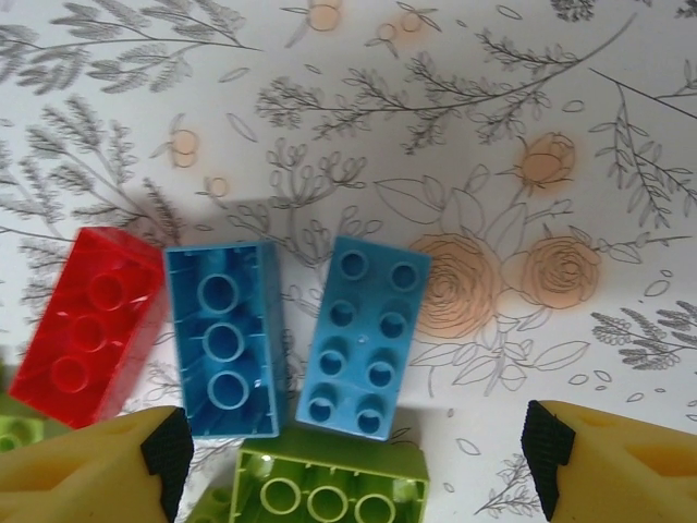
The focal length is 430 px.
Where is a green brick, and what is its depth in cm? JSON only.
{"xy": [327, 485], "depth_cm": 13.9}
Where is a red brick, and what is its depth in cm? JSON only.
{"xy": [93, 325], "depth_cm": 14.5}
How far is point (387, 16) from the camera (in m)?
0.146
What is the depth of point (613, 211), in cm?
14.7
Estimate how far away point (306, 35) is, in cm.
14.8
